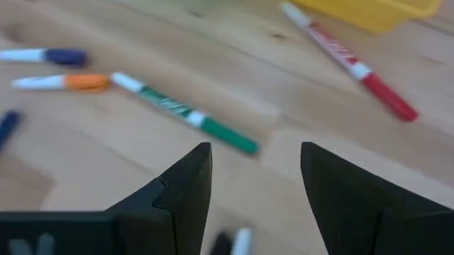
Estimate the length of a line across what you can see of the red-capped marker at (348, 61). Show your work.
Real size ≈ 13.9 cm
Edges: (282, 2), (414, 120)
Size in pixels = √((414 - 282)² + (120 - 2)²) = 177 px
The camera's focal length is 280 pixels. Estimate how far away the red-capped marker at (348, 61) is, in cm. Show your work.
Depth = focal length · real size / size in pixels = 280 · 13.9 / 177 = 22.0 cm
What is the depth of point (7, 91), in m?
0.254
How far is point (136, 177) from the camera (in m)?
0.224
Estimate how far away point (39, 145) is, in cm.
23.9
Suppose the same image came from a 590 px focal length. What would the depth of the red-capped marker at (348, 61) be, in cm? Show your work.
Depth = focal length · real size / size in pixels = 590 · 13.9 / 177 = 46.3 cm
